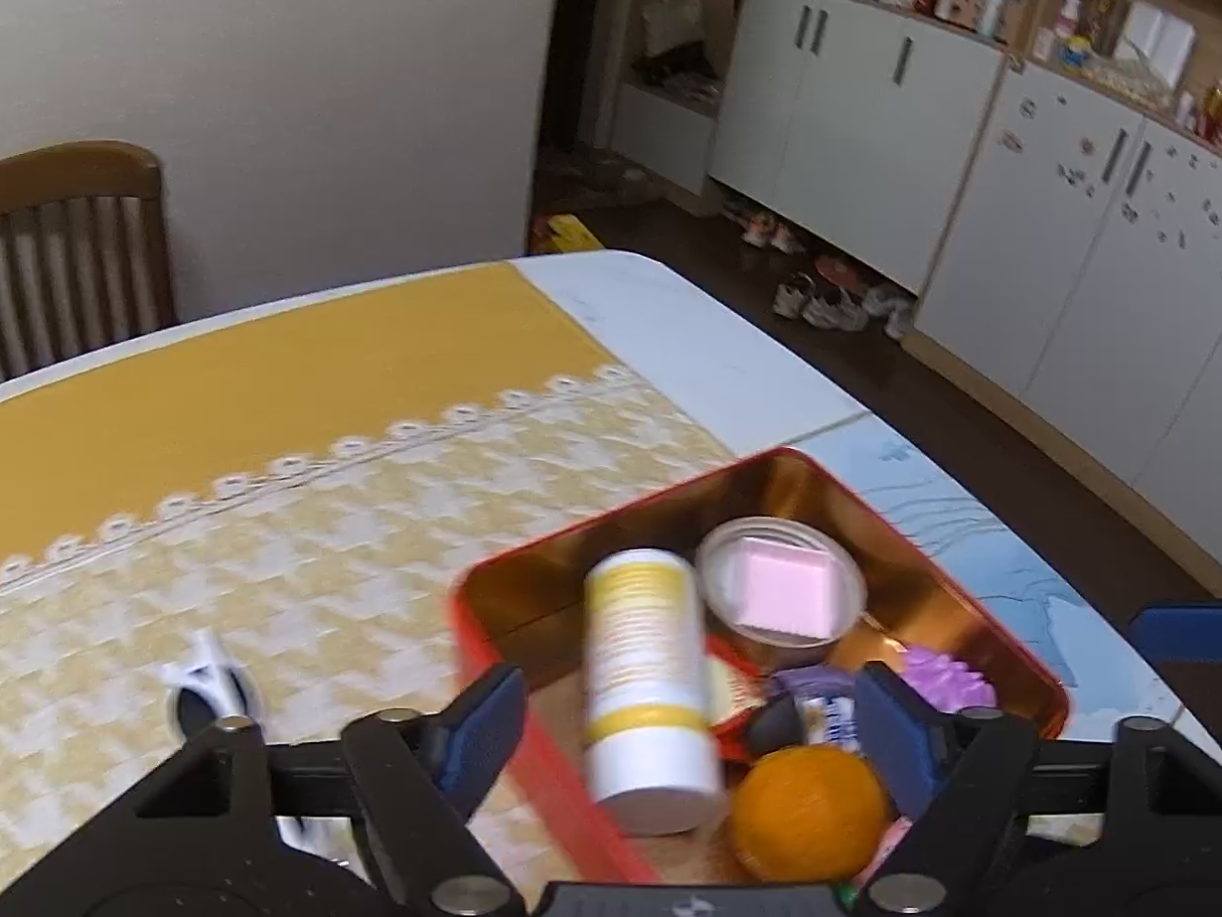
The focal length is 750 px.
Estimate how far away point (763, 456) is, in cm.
34.0
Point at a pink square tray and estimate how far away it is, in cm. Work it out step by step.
Location: (783, 596)
Edge pixels: (739, 580), (835, 598)
Apparent size = √((835 - 739)² + (598 - 580)²) = 98 px
Physical size ≈ 4.3 cm
Distance = focal length × physical size / apparent size = 750 × 4.3 / 98 = 32.9 cm
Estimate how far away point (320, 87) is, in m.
0.902
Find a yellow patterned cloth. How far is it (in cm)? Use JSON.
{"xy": [202, 551], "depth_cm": 30.5}
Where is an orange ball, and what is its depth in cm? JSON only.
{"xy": [808, 805], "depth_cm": 22.1}
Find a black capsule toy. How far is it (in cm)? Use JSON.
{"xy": [773, 729], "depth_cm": 26.6}
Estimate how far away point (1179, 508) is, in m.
1.618
